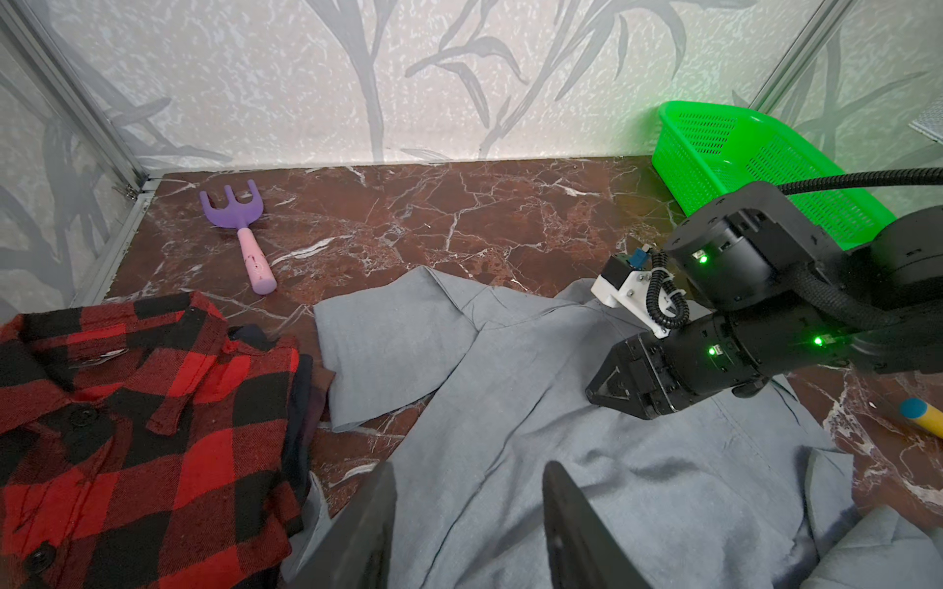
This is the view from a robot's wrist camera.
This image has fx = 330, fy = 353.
To separate the pink handle from the gripper, is it good advice to move the pink handle toward the camera image's right?
no
If you faced the camera, which of your ears, left or right, would be farther from the pink handle?
left
If the red-and-black plaid shirt @ 149,495 slid sideways at a constant speed, which way, right or left, would get it out of the photo sooner?
left
